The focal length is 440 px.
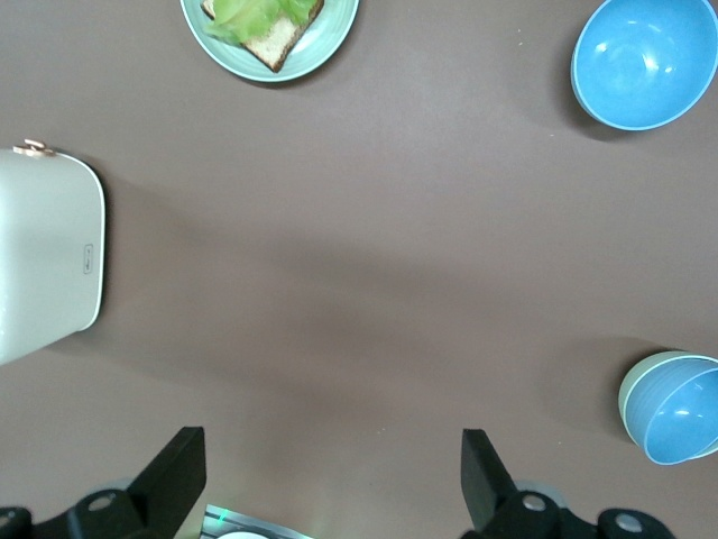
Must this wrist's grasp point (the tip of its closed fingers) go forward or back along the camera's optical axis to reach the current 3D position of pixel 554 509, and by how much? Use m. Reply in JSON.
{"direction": "back", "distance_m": 0.062}

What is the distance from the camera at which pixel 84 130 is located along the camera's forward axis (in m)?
0.542

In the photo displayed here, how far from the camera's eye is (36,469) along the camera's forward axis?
2.228 ft

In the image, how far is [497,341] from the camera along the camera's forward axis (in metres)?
0.555

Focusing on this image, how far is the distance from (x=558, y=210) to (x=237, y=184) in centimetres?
38.8

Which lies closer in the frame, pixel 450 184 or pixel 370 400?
pixel 450 184

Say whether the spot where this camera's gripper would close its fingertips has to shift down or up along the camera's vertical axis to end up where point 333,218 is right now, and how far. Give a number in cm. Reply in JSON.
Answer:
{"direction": "up", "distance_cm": 13.1}

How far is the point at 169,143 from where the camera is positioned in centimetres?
53.5

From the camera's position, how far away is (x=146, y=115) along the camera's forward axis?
0.530 metres

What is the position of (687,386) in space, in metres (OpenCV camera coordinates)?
(0.403, 0.139, 0.534)

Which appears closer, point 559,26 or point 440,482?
point 559,26

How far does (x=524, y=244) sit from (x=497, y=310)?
0.088m

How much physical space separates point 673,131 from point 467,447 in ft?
1.664

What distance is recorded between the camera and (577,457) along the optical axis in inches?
23.03

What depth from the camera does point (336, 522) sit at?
64.7cm

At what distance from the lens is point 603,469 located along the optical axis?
58.7 centimetres

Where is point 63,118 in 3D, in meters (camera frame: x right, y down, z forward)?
(-0.376, -0.196, 0.541)

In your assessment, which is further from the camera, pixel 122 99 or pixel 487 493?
pixel 122 99

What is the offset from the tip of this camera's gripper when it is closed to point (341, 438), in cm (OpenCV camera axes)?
(-1.9, 16.9, 44.7)

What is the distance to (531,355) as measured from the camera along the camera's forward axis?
0.556m

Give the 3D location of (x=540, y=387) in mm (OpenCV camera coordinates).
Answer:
(232, 148, 566)

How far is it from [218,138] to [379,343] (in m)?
0.326

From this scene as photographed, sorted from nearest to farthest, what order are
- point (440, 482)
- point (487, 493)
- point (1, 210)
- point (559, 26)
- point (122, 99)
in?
point (487, 493) → point (1, 210) → point (559, 26) → point (122, 99) → point (440, 482)

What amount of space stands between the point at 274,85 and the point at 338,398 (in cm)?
40.6

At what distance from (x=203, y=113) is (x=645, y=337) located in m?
0.609

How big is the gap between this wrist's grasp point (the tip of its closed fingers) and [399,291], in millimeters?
391

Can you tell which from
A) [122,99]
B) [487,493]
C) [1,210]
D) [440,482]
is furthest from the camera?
[440,482]
